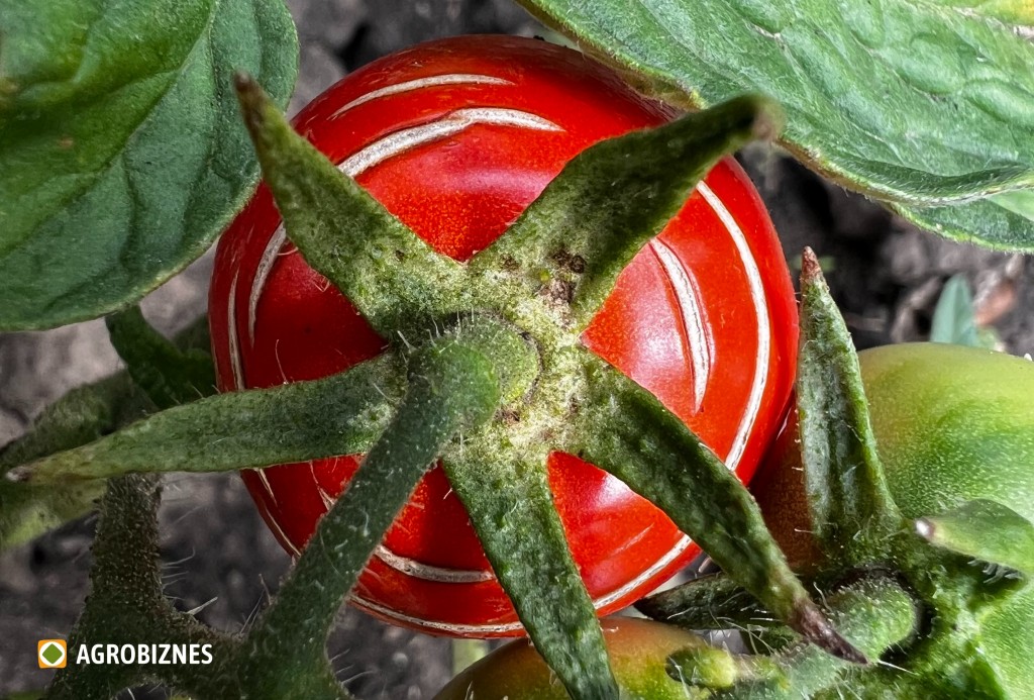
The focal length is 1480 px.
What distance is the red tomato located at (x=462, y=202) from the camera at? 13.7 cm
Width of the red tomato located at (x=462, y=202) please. 5.7 cm
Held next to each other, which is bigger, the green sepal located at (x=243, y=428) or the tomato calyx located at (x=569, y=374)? the tomato calyx
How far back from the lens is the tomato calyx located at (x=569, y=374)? 13.4 cm
